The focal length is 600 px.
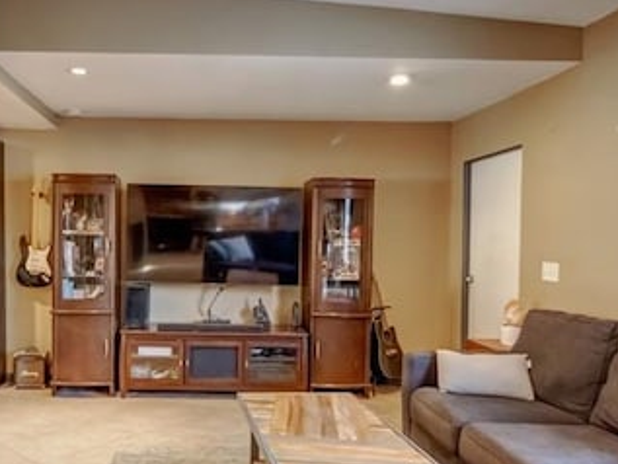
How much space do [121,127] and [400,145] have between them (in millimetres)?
2488

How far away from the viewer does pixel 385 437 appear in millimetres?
2562

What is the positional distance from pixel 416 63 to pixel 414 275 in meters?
2.40

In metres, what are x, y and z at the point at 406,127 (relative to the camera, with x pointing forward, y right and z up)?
(5.65, 0.82, 0.92)

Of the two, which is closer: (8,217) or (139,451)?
(139,451)

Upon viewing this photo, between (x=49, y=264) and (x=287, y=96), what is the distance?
247cm

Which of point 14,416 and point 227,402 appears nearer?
point 14,416

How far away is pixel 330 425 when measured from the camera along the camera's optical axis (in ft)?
8.75

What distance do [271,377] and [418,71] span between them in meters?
2.56

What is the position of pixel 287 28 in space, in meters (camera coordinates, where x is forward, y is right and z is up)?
(3.46, -0.14, 1.14)

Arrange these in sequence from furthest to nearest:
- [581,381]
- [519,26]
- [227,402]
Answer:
1. [227,402]
2. [519,26]
3. [581,381]

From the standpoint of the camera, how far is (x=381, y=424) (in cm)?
276

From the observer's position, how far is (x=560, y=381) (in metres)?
3.29

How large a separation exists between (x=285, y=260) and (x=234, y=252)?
0.43 metres

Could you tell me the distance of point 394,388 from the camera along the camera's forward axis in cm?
539

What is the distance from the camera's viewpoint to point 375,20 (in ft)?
11.7

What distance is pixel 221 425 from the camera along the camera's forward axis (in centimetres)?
405

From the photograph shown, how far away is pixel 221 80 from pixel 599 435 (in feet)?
9.29

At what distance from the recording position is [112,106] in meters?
4.69

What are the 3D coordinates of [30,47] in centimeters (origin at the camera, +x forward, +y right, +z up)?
(318, -155, 103)

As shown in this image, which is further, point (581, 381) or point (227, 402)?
point (227, 402)

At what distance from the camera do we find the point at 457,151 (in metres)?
5.58

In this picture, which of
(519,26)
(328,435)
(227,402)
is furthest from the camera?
(227,402)
